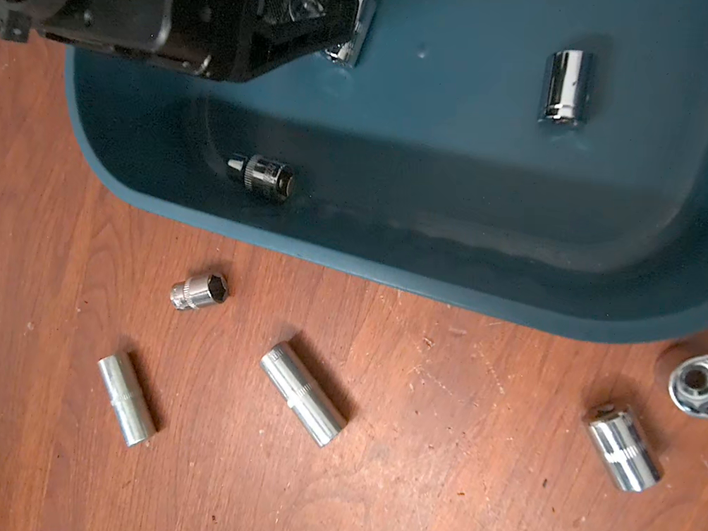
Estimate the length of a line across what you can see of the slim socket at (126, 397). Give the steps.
Real size ≈ 4.7 cm
Opposite edges: (111, 355), (143, 441)
Size in the image = √((143 − 111)² + (441 − 355)²) = 92 px
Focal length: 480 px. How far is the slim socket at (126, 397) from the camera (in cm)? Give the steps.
Distance from the camera = focal length × real size / size in the image = 480 × 4.7 / 92 = 24.5 cm
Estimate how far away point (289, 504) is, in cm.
23.9
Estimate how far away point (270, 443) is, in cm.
24.0
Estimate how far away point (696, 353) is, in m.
0.17
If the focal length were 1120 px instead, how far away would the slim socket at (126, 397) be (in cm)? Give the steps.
Distance from the camera = focal length × real size / size in the image = 1120 × 4.7 / 92 = 57.2 cm
